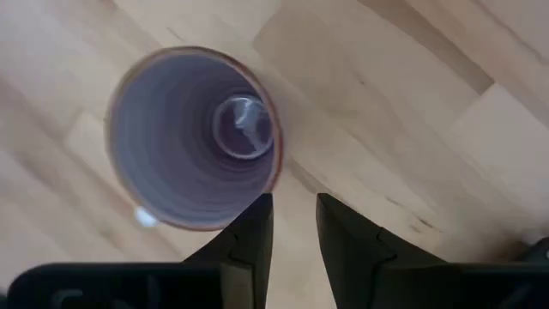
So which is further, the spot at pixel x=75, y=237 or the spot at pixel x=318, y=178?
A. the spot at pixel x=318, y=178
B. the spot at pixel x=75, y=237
B
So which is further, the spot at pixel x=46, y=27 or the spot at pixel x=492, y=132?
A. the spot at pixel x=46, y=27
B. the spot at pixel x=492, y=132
A
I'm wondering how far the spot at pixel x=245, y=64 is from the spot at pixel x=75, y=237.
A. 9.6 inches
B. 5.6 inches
A
